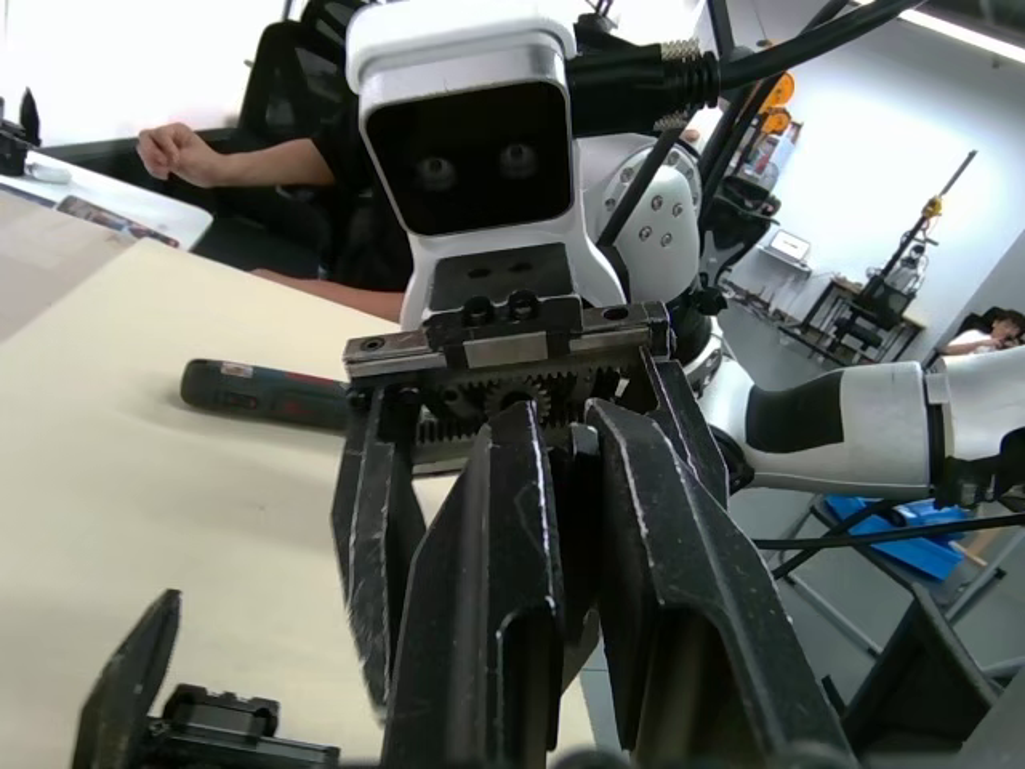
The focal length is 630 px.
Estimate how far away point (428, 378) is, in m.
0.143
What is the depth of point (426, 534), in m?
0.068
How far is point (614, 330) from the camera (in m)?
0.137
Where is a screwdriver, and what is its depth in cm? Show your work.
Position in the image: (263, 394)
Endpoints: (260, 419), (268, 368)
Size in the image = sqrt((268 - 260)**2 + (419 - 368)**2) = 52 px
True size ~ 3.5 cm
Depth = focal length * true size / size in the image = 630 * 3.5 / 52 = 42.4 cm
